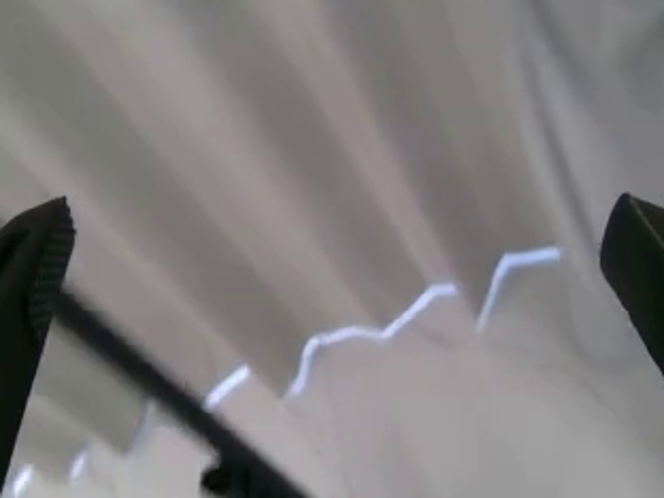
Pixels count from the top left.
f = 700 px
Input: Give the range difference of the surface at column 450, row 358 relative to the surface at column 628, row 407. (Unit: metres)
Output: ~0.18 m
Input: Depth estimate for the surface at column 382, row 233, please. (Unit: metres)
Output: ~1.20 m
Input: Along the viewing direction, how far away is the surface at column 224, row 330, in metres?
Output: ~1.25 m
